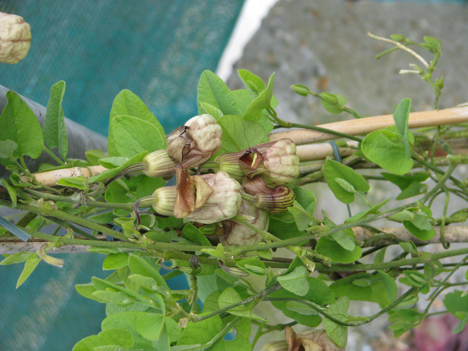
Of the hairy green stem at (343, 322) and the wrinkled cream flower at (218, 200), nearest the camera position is the wrinkled cream flower.
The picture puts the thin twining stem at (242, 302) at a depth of 13.7 in.
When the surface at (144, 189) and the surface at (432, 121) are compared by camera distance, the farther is the surface at (432, 121).
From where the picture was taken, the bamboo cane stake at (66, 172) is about 14.1 in away.
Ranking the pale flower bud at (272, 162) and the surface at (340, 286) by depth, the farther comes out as the surface at (340, 286).
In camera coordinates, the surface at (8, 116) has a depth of 13.4 in.
